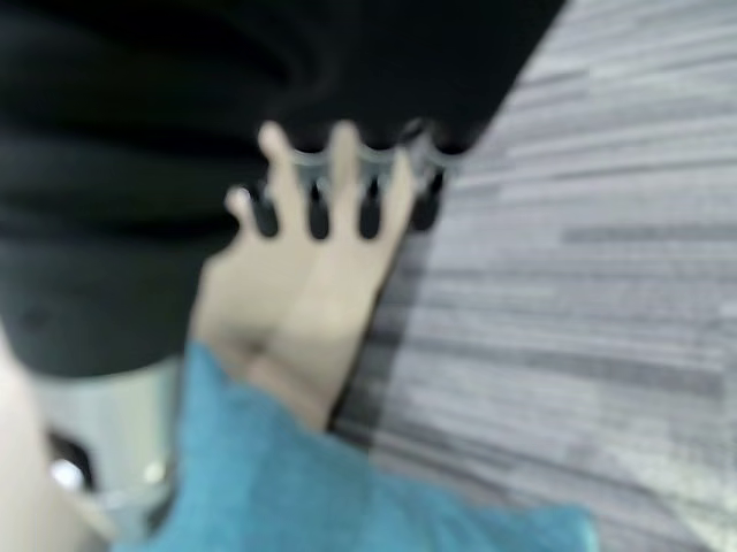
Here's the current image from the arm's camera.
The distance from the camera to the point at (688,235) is 0.422 m.
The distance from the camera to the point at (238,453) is 0.210 m.
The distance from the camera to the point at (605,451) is 0.354 m.
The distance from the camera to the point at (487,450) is 0.407 m.
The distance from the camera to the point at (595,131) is 0.570 m.
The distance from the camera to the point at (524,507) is 0.364 m.
